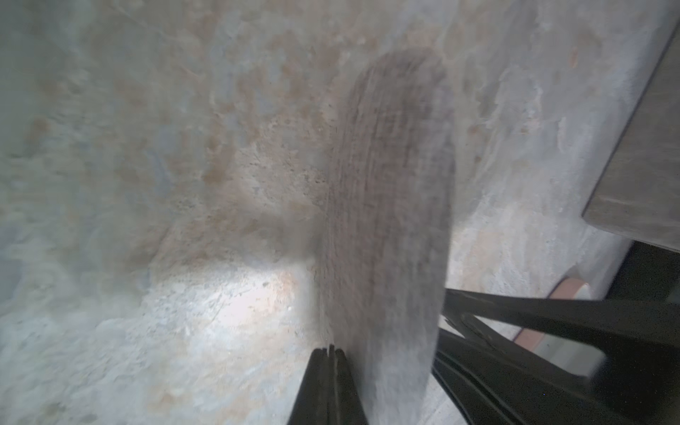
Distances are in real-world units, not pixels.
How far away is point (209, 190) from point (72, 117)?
0.135 ft

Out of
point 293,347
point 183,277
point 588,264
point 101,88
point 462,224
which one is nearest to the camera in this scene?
point 101,88

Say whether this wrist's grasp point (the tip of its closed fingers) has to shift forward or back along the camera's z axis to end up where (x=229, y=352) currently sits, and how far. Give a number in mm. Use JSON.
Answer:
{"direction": "forward", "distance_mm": 22}

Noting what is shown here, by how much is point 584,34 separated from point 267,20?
181 millimetres

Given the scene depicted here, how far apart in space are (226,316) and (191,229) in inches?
1.68

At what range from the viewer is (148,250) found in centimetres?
9.0

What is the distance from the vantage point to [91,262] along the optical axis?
0.278ft

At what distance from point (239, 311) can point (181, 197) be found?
2.17 inches

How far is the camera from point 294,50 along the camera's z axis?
86mm

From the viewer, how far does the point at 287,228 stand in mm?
108

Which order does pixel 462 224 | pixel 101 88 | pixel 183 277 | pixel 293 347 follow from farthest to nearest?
pixel 462 224 → pixel 293 347 → pixel 183 277 → pixel 101 88

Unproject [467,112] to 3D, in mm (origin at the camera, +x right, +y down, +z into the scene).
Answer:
(71, -53, 124)

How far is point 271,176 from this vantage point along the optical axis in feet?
0.321

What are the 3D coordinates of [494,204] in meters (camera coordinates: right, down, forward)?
(0.107, -0.010, 0.156)

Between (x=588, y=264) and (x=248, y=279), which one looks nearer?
(x=248, y=279)

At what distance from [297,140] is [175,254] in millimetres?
64

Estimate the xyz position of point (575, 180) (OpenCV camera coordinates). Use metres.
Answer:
(0.189, -0.029, 0.183)

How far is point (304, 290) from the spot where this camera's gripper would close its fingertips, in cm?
3.4

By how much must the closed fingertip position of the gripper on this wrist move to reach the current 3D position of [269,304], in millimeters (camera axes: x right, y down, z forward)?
(-31, -12, 21)

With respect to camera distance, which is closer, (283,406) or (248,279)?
(248,279)

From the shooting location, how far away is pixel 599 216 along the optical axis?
207mm

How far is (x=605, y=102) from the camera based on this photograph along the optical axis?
0.541 ft

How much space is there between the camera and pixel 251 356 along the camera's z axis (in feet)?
0.403

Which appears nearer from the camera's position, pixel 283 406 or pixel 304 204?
pixel 304 204

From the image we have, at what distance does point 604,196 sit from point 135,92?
322mm

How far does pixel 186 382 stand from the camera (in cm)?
11.4

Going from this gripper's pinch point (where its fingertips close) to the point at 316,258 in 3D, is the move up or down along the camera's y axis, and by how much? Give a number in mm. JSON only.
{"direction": "up", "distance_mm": 33}
